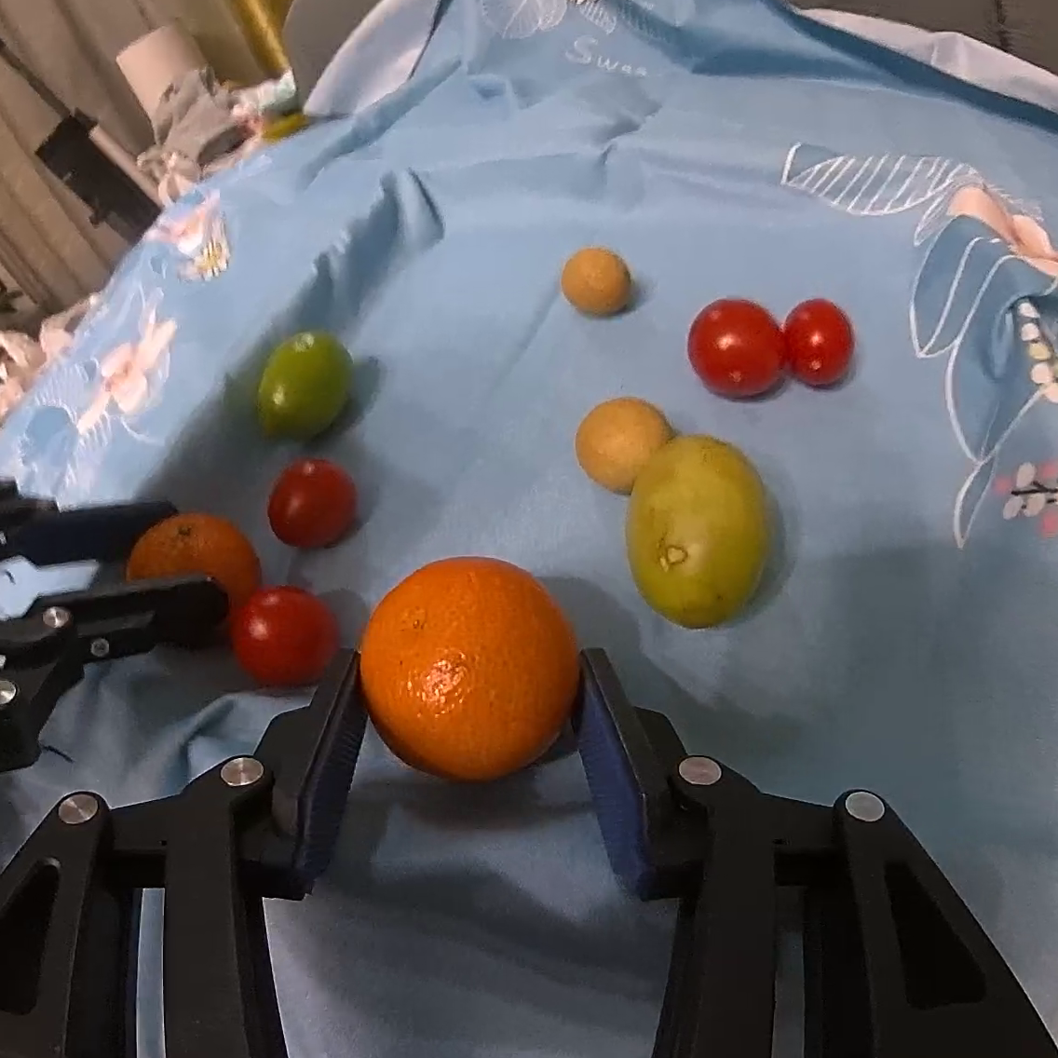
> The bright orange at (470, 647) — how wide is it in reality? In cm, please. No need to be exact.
4 centimetres or so.
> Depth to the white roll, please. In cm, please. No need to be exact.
Roughly 72 centimetres from the viewpoint.
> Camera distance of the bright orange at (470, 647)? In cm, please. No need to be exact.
About 10 centimetres from the camera.
